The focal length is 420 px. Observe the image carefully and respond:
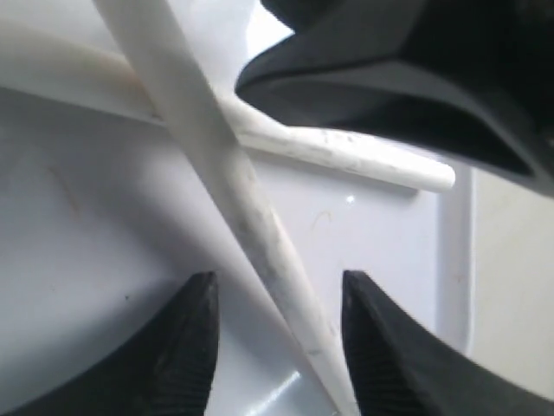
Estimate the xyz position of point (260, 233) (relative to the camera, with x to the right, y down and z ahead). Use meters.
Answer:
(-0.004, 0.012, 0.117)

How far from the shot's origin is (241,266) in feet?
0.46

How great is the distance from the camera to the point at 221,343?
0.14m

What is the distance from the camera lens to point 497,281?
0.27 metres

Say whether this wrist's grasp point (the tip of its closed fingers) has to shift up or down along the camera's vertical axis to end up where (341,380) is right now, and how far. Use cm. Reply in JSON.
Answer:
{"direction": "down", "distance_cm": 3.6}

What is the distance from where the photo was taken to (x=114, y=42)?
0.364 feet

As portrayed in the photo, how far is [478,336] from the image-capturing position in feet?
0.83

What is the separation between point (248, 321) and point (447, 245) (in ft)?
0.42

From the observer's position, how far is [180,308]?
9.3 centimetres

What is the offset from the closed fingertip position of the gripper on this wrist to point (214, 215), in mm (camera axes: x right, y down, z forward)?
(-21, -23, 13)

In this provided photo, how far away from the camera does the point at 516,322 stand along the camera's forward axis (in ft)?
0.94

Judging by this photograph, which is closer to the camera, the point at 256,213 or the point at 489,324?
the point at 256,213

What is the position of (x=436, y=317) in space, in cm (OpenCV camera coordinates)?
(8.2, 6.6, 21.9)

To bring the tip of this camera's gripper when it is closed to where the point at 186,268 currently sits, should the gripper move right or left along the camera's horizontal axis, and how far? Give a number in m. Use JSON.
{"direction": "left", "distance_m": 0.028}

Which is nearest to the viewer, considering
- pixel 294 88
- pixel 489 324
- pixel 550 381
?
pixel 294 88

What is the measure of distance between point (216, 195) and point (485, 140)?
0.213 feet

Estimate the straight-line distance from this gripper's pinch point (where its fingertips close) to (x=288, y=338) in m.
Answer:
0.04

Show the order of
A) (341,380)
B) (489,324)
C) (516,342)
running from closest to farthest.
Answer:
(341,380), (489,324), (516,342)

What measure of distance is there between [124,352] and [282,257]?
5.6 cm

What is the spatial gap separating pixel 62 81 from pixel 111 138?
2.1 centimetres

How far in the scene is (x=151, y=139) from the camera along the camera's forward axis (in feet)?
0.39

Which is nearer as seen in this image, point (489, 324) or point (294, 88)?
point (294, 88)

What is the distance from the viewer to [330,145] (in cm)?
14.6

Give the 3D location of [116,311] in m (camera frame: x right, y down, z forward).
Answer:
(-0.043, 0.033, 0.115)

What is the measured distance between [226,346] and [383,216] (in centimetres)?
9.0

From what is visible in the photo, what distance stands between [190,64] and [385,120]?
47 millimetres

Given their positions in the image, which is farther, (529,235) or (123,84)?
(529,235)
